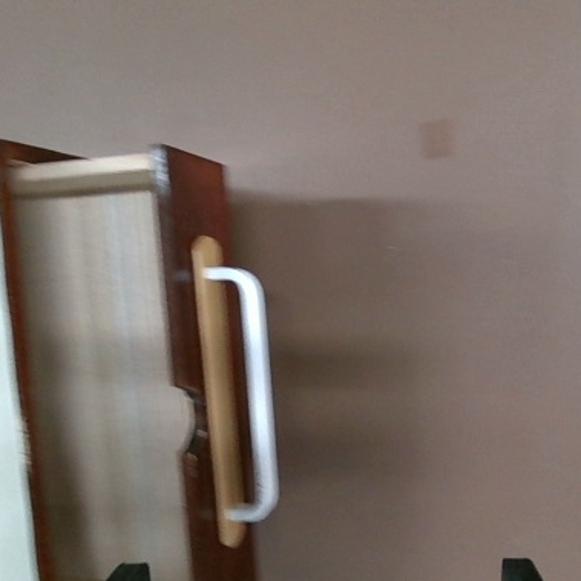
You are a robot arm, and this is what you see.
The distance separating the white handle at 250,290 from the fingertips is two hundred forty-eight millimetres.
